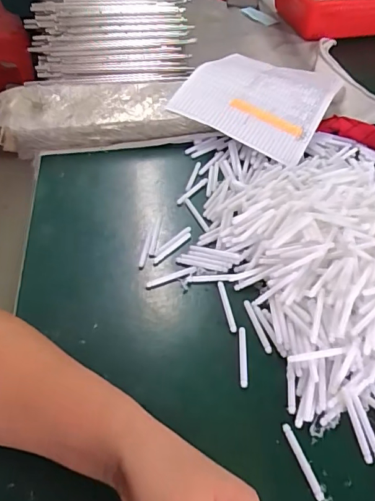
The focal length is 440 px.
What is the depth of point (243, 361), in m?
0.424
